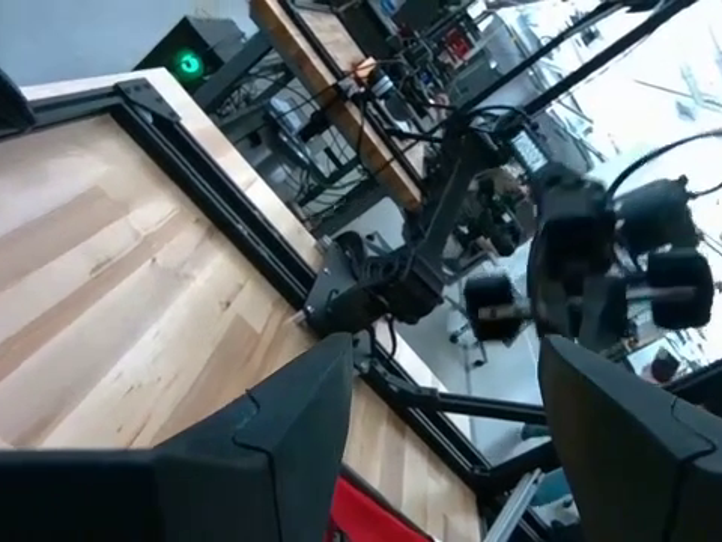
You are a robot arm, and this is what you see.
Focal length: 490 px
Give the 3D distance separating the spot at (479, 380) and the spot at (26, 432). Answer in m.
Approximately 3.123 metres.
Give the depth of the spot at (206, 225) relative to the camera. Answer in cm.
Approximately 58.5 centimetres.
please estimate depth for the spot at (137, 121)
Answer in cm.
Approximately 56.2 centimetres.
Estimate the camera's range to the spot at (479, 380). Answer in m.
Approximately 3.208 metres.
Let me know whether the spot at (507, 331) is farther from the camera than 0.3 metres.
Yep.
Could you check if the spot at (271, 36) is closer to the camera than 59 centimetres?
Nope.
